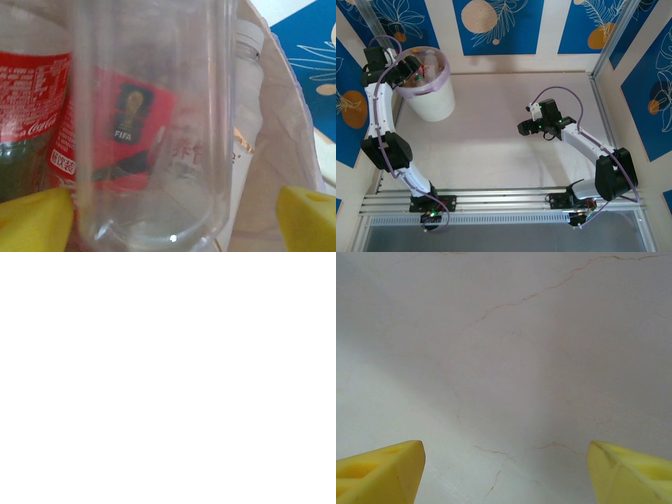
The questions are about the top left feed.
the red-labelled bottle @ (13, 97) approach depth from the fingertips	2.5 centimeters
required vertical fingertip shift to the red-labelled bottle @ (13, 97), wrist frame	up 3.2 centimeters
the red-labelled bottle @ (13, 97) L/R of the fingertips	left
